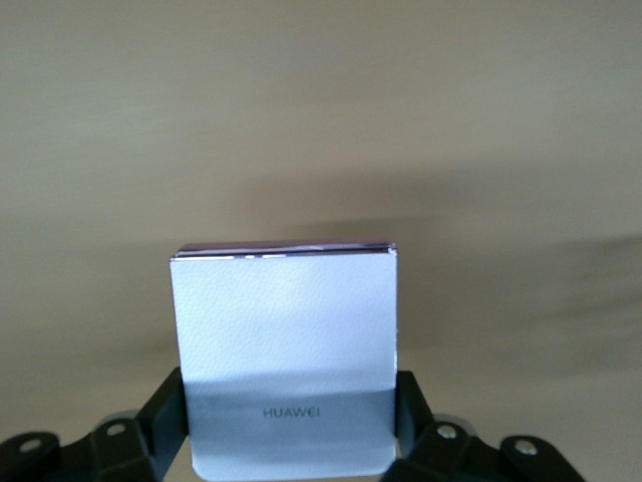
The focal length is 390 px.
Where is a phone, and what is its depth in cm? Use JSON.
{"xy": [286, 323], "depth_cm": 12.8}
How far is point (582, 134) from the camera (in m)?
0.243
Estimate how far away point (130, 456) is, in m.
0.098
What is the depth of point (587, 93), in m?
0.238
